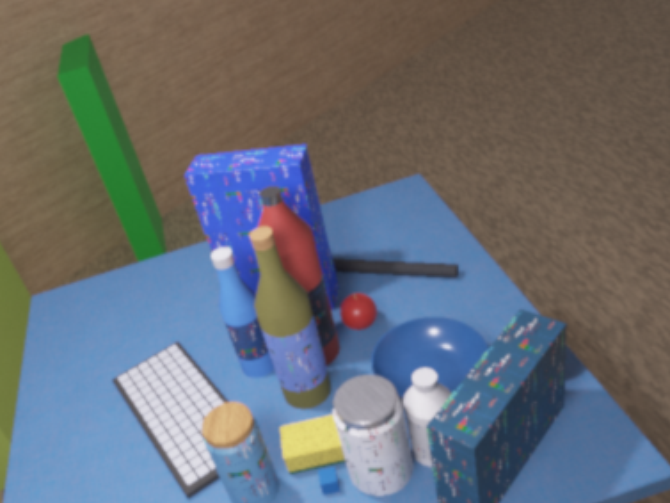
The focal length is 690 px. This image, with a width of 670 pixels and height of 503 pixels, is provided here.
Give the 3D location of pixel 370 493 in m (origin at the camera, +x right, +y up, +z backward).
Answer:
(0.045, -0.313, -0.890)

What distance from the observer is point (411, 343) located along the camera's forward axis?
3.579ft

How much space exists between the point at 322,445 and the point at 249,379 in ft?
0.733

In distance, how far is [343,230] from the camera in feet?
4.603

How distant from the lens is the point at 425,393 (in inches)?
33.82

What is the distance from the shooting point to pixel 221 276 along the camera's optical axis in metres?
1.005

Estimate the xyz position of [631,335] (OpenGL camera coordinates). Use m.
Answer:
(0.951, -0.270, -2.286)

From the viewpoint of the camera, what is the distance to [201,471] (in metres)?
0.952

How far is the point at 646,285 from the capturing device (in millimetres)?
2459

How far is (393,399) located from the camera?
832mm

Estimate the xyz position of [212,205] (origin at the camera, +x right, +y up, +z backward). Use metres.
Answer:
(-0.199, 0.075, -1.108)

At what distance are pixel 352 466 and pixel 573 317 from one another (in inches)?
67.33

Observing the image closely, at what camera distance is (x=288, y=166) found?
1.042m

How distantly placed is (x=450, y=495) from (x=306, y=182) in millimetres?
502

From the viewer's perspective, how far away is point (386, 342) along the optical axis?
1.079 metres

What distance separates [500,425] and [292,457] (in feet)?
0.953

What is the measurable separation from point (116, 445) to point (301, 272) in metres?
0.399
